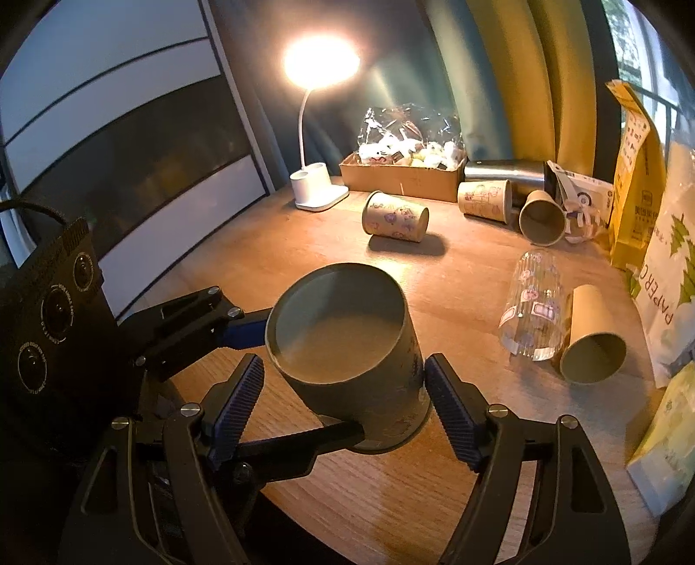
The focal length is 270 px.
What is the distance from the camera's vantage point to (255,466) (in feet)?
0.259

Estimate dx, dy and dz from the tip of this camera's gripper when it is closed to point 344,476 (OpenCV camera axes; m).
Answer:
(0.000, 0.119, 0.049)

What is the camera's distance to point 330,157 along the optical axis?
61.7cm

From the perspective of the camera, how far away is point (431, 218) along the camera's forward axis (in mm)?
424

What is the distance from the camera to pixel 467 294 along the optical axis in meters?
0.289

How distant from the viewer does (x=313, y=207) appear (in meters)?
0.529

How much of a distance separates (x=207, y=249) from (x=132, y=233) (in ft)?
0.609

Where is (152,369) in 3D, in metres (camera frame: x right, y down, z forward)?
(-0.103, 0.045, 0.113)

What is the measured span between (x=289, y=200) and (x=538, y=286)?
22.41 inches

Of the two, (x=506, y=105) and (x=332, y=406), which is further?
(x=506, y=105)

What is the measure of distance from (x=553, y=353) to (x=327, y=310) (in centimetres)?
21.8

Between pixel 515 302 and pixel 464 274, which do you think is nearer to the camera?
pixel 515 302

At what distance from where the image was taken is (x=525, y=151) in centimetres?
35.4

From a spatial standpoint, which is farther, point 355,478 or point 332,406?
point 355,478

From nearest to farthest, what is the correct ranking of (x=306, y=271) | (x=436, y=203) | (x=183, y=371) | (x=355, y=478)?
1. (x=355, y=478)
2. (x=183, y=371)
3. (x=306, y=271)
4. (x=436, y=203)

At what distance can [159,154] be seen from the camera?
0.429m

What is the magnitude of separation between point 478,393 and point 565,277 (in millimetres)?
300

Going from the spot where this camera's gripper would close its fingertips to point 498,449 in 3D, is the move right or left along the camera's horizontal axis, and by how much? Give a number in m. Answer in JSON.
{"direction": "right", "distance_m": 0.041}

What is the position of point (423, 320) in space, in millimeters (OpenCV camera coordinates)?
(87, 37, 279)

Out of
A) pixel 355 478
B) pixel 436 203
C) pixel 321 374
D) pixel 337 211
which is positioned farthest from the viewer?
pixel 337 211

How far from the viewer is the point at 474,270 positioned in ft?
1.031

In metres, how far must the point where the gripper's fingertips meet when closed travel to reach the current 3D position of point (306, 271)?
0.278

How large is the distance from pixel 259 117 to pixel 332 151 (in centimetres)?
24.1

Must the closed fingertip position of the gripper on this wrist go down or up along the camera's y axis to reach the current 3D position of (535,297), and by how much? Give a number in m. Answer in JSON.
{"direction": "up", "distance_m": 0.027}

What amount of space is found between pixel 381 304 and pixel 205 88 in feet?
2.252

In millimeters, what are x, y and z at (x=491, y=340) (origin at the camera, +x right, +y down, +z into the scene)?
(150, 54, 237)

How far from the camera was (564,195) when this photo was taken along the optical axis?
0.299 metres
